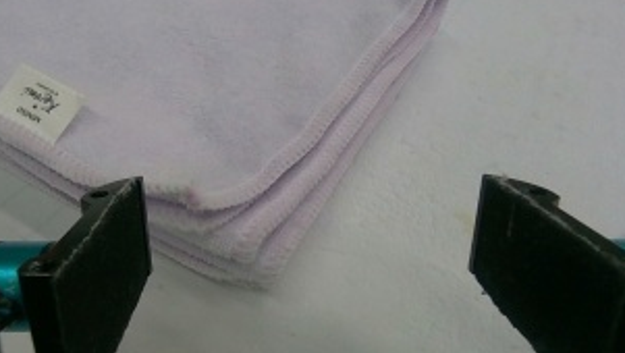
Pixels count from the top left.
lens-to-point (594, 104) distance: 8.7 in
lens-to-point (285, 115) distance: 6.2 in
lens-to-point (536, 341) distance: 3.3 in
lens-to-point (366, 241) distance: 6.3 in
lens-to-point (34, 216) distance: 6.1 in
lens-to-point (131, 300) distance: 3.3 in
